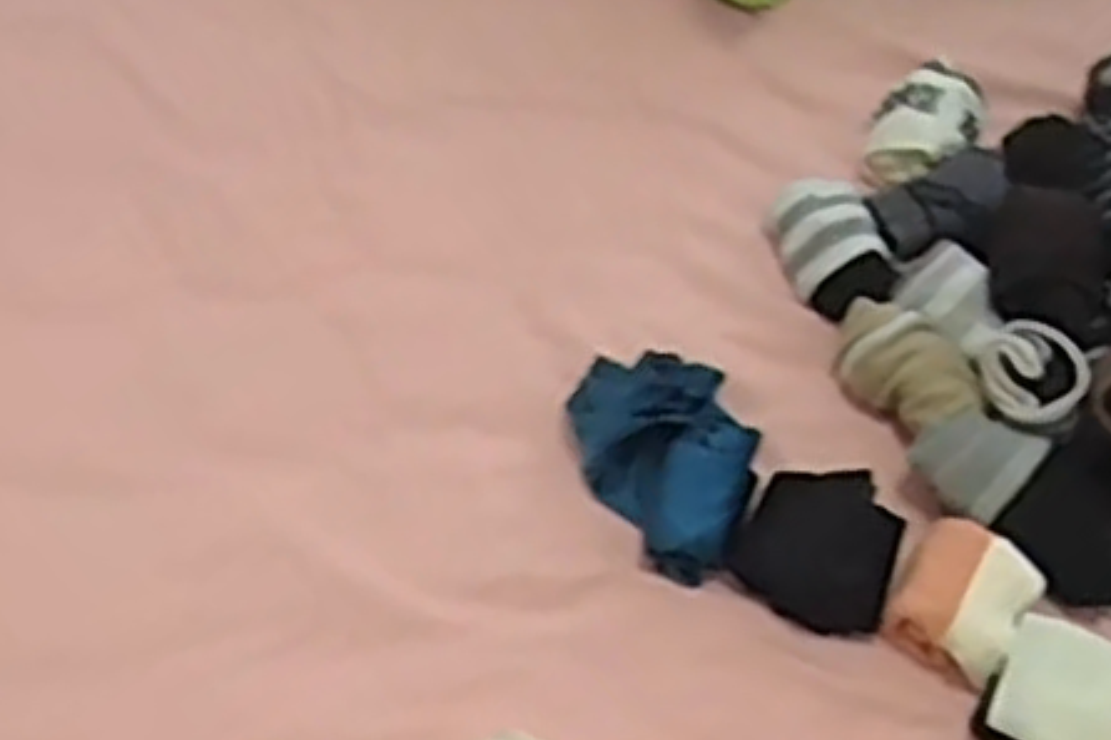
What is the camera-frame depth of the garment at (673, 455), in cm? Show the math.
Edge pixels: (671, 354), (671, 580)
Real size across the line of sight ≈ 12.2 cm
Size in the image = 580 - 354 = 226 px
Focal length ≈ 1520 px
Distance = focal length × real size / size in the image = 1520 × 12.2 / 226 = 82.1 cm
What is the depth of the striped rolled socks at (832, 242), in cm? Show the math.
Edge pixels: (798, 181), (856, 303)
Real size across the line of sight ≈ 8.0 cm
Size in the image = √((856 - 798)² + (303 - 181)²) = 135 px
Distance = focal length × real size / size in the image = 1520 × 8.0 / 135 = 90.1 cm
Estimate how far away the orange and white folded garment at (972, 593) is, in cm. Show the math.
Edge pixels: (1000, 538), (920, 662)
Real size across the line of sight ≈ 7.6 cm
Size in the image = √((1000 - 920)² + (662 - 538)²) = 148 px
Distance = focal length × real size / size in the image = 1520 × 7.6 / 148 = 78.1 cm
